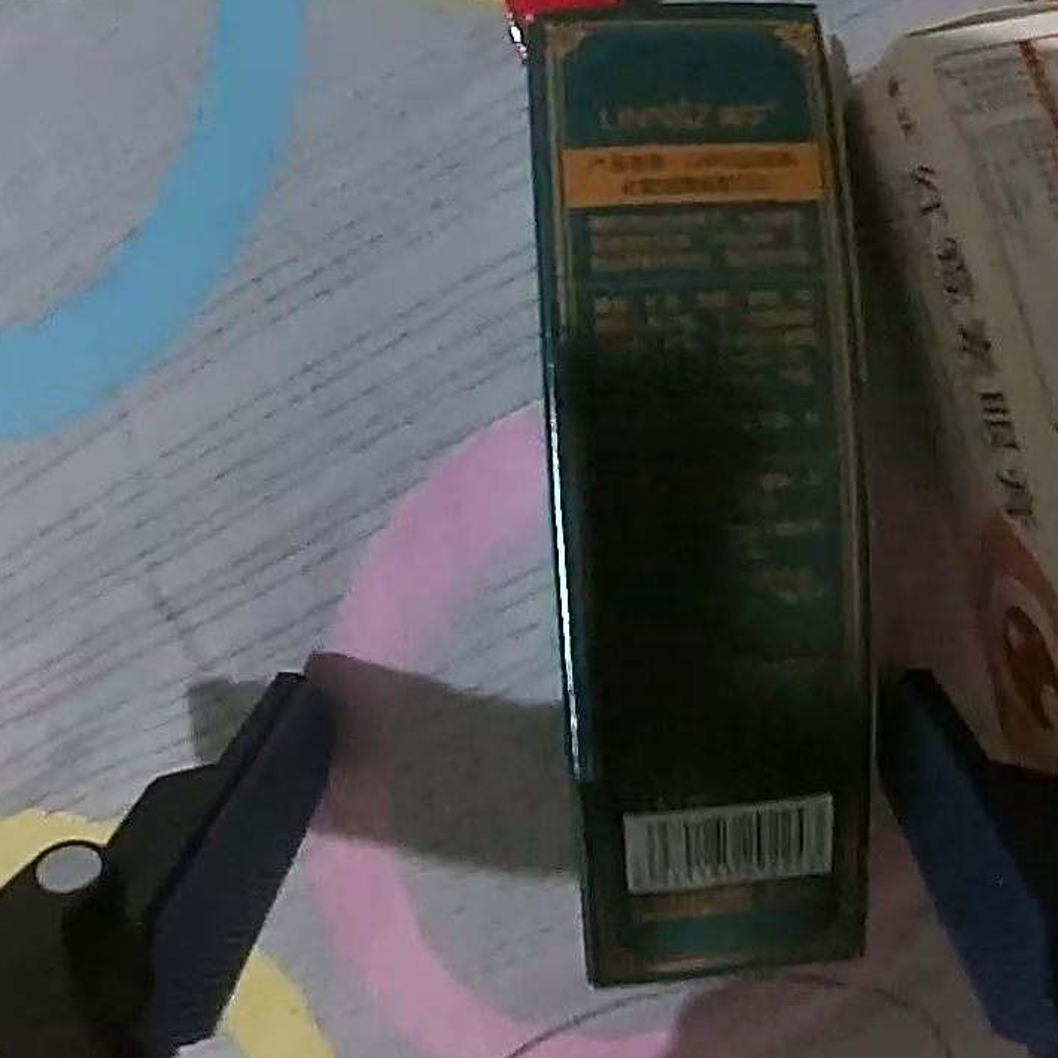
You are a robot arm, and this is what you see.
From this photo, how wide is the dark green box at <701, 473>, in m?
0.033 meters.

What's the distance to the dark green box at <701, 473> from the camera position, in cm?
9.5 centimeters.

